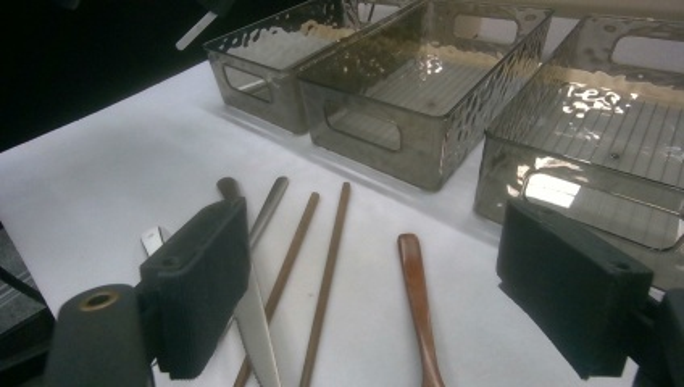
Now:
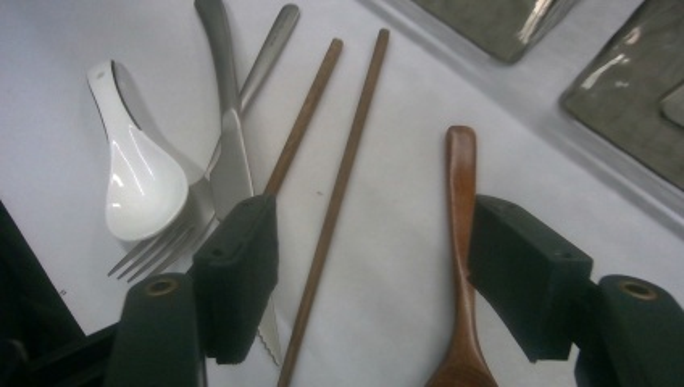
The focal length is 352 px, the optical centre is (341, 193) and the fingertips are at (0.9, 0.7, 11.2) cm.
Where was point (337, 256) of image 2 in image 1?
[328, 338]
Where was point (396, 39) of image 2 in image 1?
[355, 187]
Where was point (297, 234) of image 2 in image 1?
[295, 326]
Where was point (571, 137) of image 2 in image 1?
[488, 231]
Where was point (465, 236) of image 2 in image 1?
[421, 306]
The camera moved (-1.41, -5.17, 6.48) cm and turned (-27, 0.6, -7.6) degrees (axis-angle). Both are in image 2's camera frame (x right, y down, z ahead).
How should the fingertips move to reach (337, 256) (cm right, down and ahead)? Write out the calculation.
Match in image 1: (328, 338)
Lens distortion: small
With the camera's turn undone = (328, 338) rotated by (27, -0.6, 7.6) degrees = (318, 162)
Disparity in y = 162 − 256 = -94 px
Pixels from centre = 162 − 193 = -31 px
Depth = (focal length × move down − pixels from centre × move ahead) ÷ disparity = (352 × (-5.17) − (-31) × 6.48) ÷ (-94) = (-1819.84 − (-200.88)) ÷ (-94) = -1618.96 ÷ (-94) = 17.2 cm
Right of the camera = (x − centre x) × depth ÷ focal length = (337 − 341) × 17.2 ÷ 352 = -0.2 cm
Down from the camera = (y − centre y) × depth ÷ focal length = (256 − 193) × 17.2 ÷ 352 = 3.1 cm
From the fingertips = (right, down, depth) − fingertips = (-0.2, 3.1, 17.2) − (0.9, 0.7, 11.2) = (-1.1, 2.4, 6.0) cm
Between the fingers? no
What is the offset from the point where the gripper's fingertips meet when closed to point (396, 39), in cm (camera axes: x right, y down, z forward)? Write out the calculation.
Match in image 1: (355, 187)
Lens distortion: small
With the camera's turn undone = (355, 187) rotated by (27, -0.6, 7.6) degrees = (366, 9)
Disparity in x = 366 − 396 = -30 px
Pixels from centre = 366 − 341 = 25 px
Depth = (focal length × move right − pixels from centre × move ahead) ÷ disparity = (352 × (-1.41) − 25 × 6.48) ÷ (-30) = (-496.32 − 162) ÷ (-30) = -658.32 ÷ (-30) = 21.9 cm
Right of the camera = (x − centre x) × depth ÷ focal length = (396 − 341) × 21.9 ÷ 352 = 3.4 cm
Down from the camera = (y − centre y) × depth ÷ focal length = (39 − 193) × 21.9 ÷ 352 = -9.6 cm
From the fingertips = (right, down, depth) − fingertips = (3.4, -9.6, 21.9) − (0.9, 0.7, 11.2) = (2.5, -10.3, 10.7) cm
Between the fingers? no
